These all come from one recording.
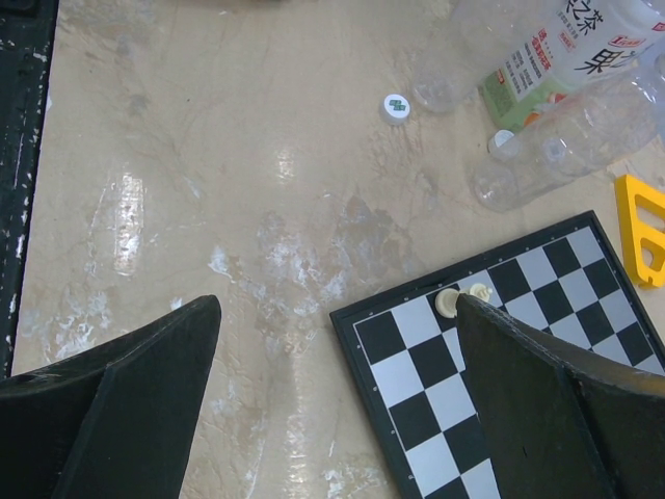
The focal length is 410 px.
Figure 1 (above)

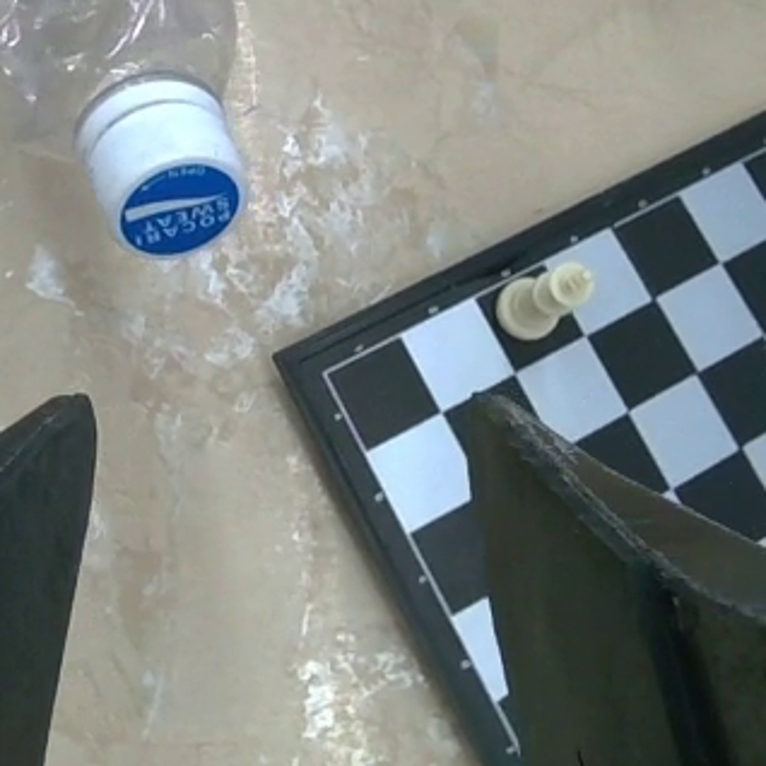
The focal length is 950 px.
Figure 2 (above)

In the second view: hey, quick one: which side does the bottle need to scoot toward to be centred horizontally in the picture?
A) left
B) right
B

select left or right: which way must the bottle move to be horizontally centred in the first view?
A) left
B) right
A

